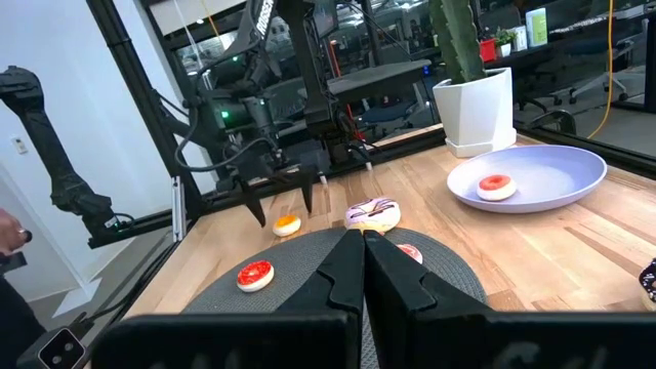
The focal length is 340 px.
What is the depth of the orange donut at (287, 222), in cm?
60.2
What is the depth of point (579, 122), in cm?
287.1
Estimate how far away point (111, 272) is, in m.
2.790
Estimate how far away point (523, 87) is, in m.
3.477
